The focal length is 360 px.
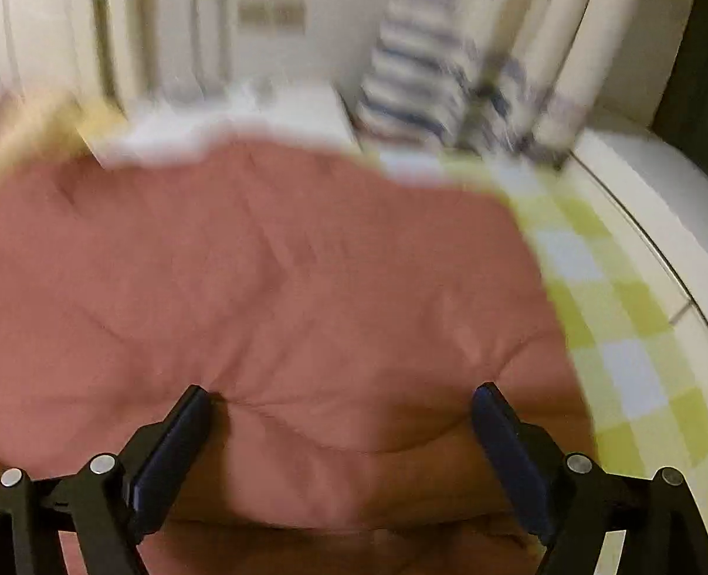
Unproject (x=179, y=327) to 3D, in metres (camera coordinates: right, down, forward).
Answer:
(-0.080, 0.018, 0.153)

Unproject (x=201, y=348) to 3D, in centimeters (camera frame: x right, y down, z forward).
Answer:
(-6.6, 2.6, 14.5)

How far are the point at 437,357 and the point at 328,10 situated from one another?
0.994 metres

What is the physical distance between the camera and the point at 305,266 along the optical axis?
0.603 ft

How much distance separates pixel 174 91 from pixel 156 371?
98.3 cm

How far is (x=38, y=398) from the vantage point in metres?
0.113

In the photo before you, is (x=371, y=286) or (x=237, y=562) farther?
(x=371, y=286)

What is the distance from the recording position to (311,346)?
5.82 inches

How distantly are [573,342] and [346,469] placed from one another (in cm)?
17.2

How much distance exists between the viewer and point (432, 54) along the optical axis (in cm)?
56.3

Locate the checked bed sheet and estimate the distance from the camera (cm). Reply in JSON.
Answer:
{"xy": [629, 330], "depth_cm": 21.5}

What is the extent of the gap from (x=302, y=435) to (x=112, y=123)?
98.3cm

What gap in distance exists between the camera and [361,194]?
0.758 feet

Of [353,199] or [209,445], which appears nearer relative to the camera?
[209,445]

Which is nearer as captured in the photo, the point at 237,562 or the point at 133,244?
the point at 237,562

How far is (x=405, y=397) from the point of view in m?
0.127

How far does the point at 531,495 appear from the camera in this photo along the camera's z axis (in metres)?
0.068

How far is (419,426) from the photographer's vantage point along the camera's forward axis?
11.8 centimetres
